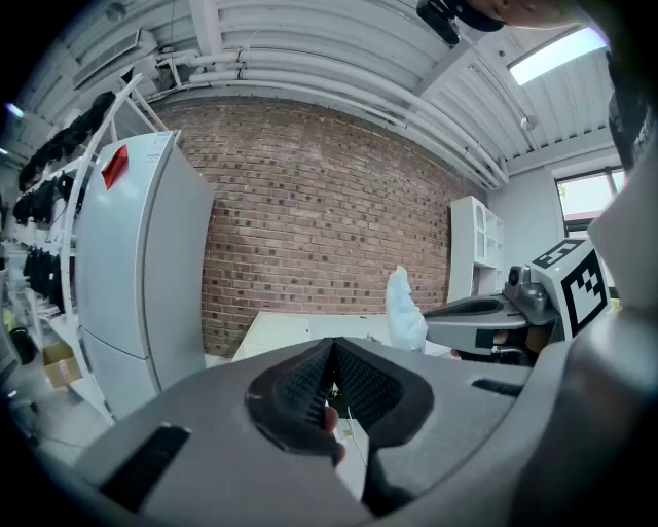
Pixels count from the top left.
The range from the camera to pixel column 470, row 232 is 124.5 cm.
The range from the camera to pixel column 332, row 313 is 113.3 cm.
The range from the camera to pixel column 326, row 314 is 112.0 cm.
